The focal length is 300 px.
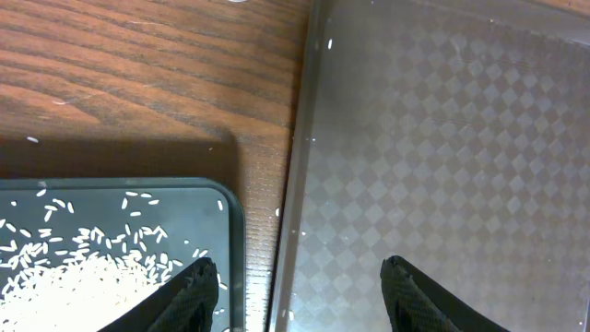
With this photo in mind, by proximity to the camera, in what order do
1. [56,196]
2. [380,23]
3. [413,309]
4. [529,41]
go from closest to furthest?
1. [413,309]
2. [56,196]
3. [380,23]
4. [529,41]

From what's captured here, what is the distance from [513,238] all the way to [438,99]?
0.444 feet

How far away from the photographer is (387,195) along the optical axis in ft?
0.743

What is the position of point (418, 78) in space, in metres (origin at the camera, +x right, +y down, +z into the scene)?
(0.093, -0.068, 0.230)

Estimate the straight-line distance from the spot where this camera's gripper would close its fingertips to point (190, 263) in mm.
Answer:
130

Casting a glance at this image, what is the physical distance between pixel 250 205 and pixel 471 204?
177 millimetres

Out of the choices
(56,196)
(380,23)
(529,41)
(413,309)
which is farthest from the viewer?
(529,41)

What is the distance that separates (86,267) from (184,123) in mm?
110

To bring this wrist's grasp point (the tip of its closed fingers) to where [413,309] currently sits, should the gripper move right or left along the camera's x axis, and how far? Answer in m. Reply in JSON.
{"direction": "right", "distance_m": 0.028}

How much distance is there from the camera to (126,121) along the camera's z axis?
0.192 m

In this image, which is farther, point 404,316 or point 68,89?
point 68,89

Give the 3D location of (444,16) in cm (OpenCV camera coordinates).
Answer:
(11.5, -11.8, 23.3)

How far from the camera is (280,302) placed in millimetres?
212

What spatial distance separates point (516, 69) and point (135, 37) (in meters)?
0.293

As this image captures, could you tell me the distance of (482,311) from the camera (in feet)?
0.805

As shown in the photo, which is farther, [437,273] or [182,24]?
[437,273]

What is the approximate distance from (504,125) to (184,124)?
25.1cm

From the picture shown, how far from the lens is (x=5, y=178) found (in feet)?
0.589

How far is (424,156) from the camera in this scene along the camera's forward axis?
232 millimetres

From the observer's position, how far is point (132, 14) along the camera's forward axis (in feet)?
0.628

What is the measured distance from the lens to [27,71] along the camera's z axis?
18.1cm

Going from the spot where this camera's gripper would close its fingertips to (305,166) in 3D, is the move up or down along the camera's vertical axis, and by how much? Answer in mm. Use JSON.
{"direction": "up", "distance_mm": 34}

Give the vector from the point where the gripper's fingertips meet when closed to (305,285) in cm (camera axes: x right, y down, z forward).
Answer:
(0.6, 5.2, 12.0)

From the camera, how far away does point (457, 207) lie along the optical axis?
0.239m

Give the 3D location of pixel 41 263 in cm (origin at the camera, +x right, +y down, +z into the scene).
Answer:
(-15.7, 5.9, 18.1)

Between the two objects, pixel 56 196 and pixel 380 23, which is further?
pixel 380 23

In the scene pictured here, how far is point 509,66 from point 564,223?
0.146 m
